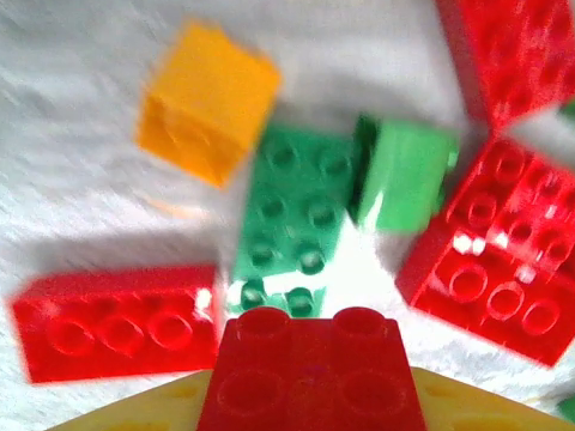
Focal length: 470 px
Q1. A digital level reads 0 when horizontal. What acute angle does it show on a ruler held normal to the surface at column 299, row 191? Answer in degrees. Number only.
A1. 87

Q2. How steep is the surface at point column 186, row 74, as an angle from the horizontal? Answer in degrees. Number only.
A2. 42

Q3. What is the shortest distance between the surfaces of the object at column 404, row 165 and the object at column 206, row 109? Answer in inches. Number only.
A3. 1.1

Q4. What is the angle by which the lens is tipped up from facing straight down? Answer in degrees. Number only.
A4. 18

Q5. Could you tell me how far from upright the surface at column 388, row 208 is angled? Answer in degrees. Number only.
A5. 79

